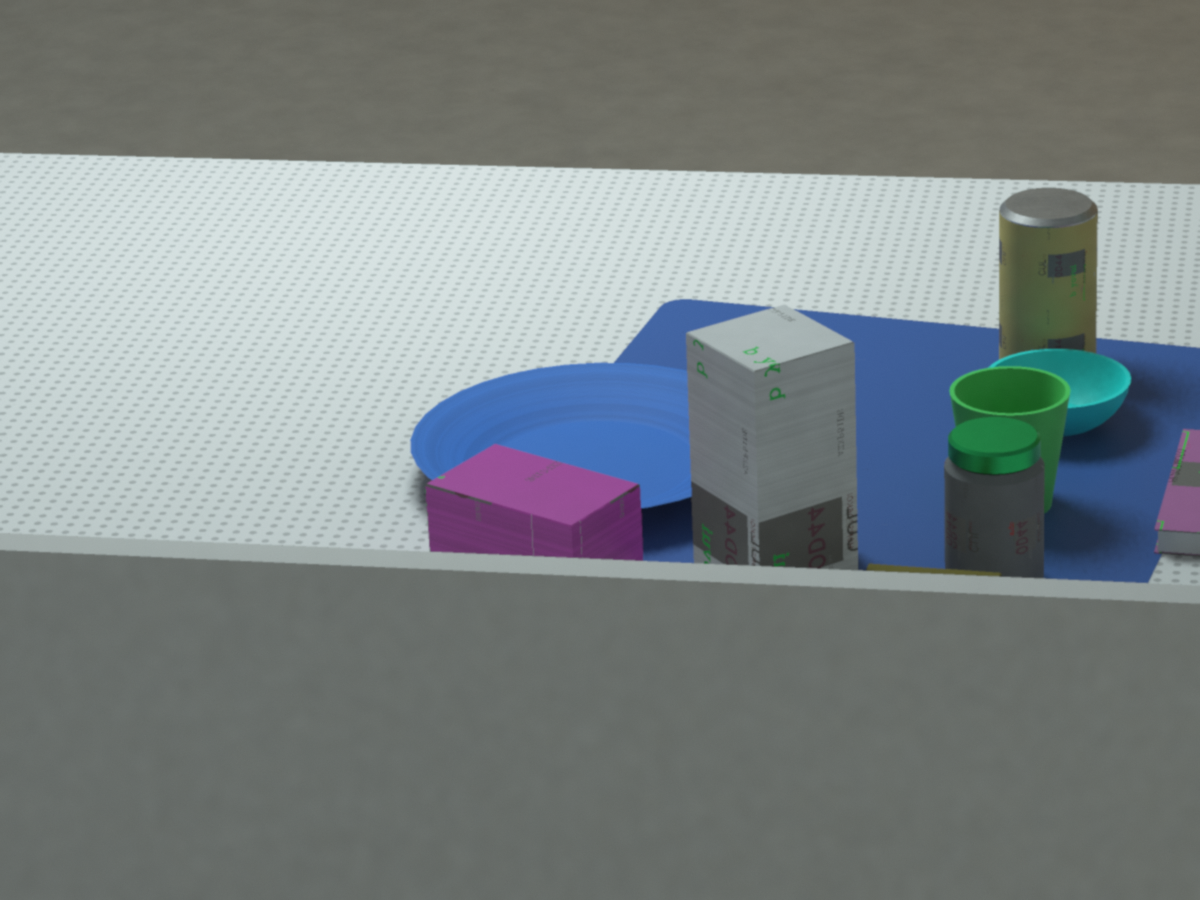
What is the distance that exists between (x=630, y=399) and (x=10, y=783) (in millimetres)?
678

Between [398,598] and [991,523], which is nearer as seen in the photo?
[398,598]

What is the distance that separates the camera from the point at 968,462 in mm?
2427

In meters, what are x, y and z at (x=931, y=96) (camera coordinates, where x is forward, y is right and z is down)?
(5.554, 0.456, -0.486)

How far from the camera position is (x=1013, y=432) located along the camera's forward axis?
244.5 centimetres

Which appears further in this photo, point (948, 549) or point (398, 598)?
point (948, 549)

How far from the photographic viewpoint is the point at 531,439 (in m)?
2.696

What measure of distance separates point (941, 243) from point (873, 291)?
0.103m

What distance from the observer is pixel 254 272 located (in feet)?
9.833

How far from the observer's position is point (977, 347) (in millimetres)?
2815

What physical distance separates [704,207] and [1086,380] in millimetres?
461

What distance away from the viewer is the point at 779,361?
7.682 ft

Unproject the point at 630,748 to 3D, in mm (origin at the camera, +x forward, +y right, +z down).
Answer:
(2105, 16, 155)

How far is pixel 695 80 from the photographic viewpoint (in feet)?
18.545

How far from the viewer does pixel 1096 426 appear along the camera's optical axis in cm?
266.7

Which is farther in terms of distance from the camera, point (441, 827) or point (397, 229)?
point (397, 229)

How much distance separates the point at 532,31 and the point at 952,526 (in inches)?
137.63
